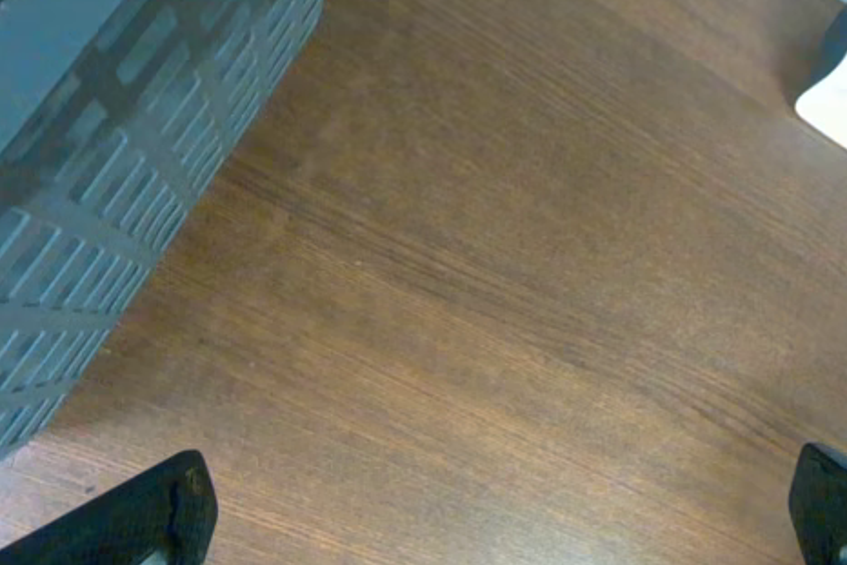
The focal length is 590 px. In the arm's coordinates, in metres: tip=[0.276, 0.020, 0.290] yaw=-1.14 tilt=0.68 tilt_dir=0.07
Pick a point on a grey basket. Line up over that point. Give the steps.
Grey basket: at (102, 82)
Going straight down, the gripper lands at: (374, 399)
Offset right in the image ≈ -0.093 m
Offset up in the image ≈ 0.094 m
Image right, in the arm's axes = (cos(yaw), sin(yaw)) = (cos(-1.14), sin(-1.14)) = (0.418, -0.909)
Image up, in the arm's axes = (-sin(yaw), cos(yaw)) = (0.909, 0.418)
Move = offset right * image right + offset up * image up = -0.093 * (0.418, -0.909) + 0.094 * (0.909, 0.418) = (0.047, 0.124) m
Goal = tip + move = (0.276, 0.020) + (0.047, 0.124) = (0.323, 0.144) m
Length of the move = sqrt(0.047^2 + 0.124^2) = 0.133 m
Lined up already (within 0.02 m)? 0.133 >= 0.02, so no
